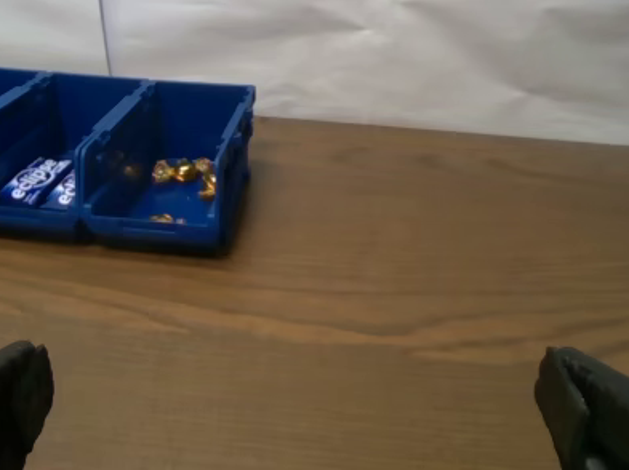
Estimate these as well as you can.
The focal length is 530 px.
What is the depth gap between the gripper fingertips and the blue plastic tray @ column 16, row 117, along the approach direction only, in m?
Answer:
Roughly 0.331 metres.
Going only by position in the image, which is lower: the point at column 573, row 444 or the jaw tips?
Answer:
The point at column 573, row 444.
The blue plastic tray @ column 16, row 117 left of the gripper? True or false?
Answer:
True.
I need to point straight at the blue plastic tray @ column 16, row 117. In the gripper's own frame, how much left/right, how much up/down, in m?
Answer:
Left: 0.241 metres, down: 0.081 metres.
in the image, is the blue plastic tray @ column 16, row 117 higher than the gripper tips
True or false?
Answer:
True.
